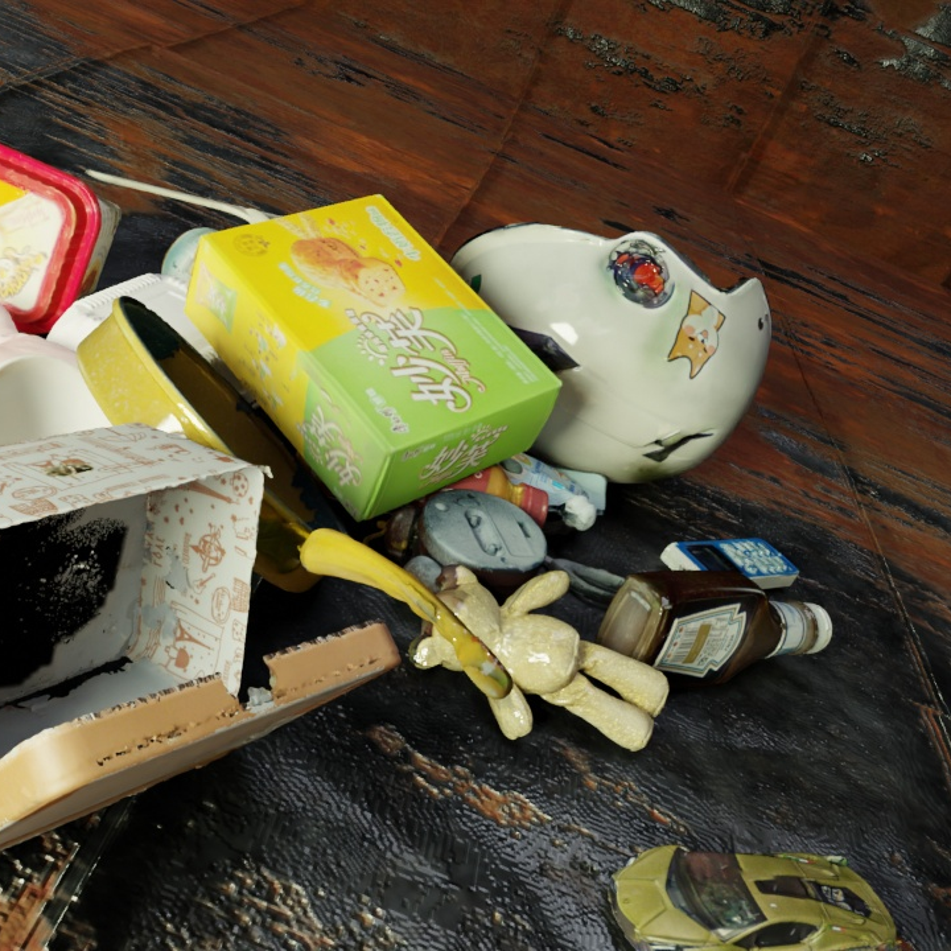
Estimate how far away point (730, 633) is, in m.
0.779
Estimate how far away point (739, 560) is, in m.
0.942
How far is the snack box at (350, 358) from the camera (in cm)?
80.3
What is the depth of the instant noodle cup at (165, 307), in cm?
85.7
